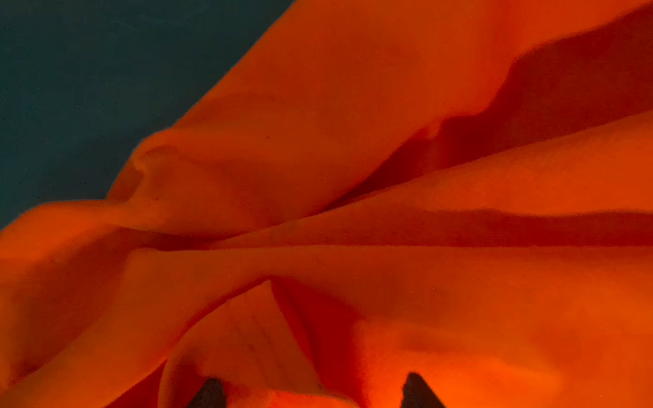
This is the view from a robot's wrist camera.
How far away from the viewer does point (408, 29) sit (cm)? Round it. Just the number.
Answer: 10
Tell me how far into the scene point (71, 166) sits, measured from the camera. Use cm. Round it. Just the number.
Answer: 17
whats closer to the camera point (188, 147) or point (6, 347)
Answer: point (188, 147)
